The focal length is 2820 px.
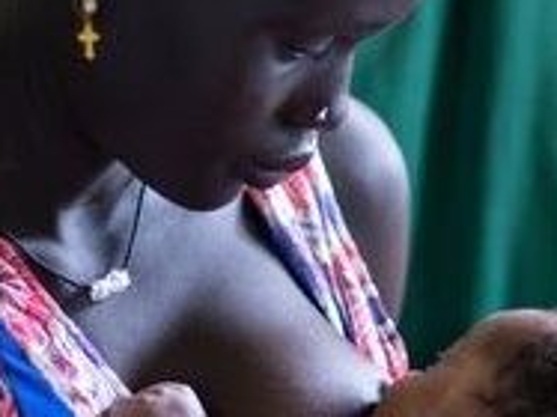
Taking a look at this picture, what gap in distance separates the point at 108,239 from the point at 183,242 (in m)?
0.05

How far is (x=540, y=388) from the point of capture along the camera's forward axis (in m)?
1.34

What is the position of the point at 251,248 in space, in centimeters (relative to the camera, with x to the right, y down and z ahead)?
(-1, 2, 151)

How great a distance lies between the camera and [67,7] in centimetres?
132

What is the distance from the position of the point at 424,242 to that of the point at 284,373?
52cm

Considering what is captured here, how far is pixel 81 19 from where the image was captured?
4.29 feet

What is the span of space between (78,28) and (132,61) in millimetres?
36

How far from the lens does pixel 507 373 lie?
1348 millimetres

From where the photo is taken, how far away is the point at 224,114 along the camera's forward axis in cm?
128

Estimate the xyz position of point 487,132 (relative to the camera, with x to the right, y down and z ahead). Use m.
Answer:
(0.14, -0.05, 1.94)

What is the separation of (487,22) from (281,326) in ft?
1.75

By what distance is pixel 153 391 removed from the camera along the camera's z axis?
1352 mm

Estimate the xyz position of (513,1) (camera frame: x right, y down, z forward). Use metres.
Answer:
(0.16, -0.14, 1.94)

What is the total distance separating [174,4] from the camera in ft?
4.16

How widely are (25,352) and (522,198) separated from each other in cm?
71

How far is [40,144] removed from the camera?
137cm

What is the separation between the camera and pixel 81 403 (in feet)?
4.39
